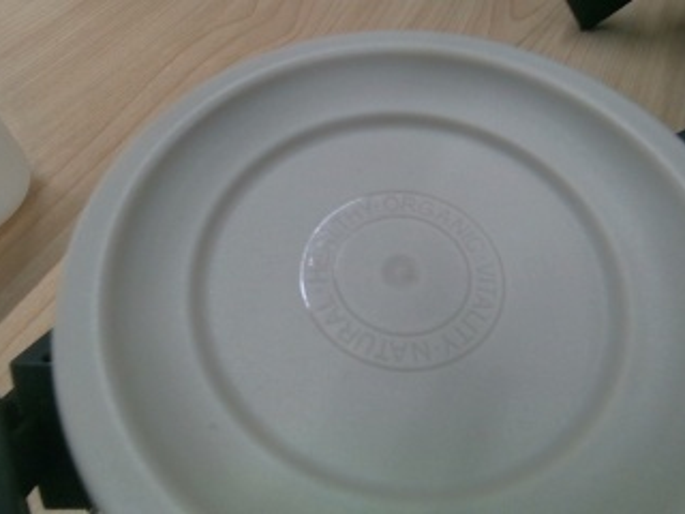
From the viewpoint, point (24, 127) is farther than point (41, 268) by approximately 35 millimetres.
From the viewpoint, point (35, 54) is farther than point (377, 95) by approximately 127 millimetres.
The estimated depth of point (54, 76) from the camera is 206 millimetres.
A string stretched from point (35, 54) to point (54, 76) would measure 22 millimetres.
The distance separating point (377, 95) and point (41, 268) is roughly 132 millimetres.
